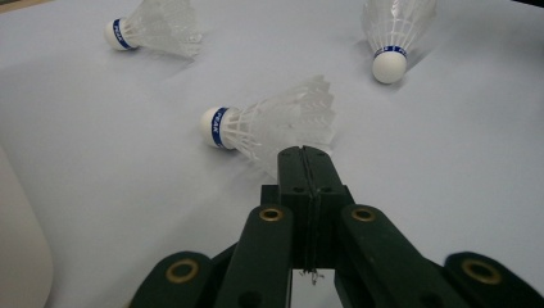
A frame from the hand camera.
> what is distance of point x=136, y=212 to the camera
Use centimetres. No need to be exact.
15cm
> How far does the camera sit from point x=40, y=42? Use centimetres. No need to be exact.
27cm
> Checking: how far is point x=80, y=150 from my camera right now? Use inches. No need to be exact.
7in
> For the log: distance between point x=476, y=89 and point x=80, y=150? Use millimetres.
307mm
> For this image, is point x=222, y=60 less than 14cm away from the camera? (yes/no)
no
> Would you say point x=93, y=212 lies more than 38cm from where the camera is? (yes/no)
no
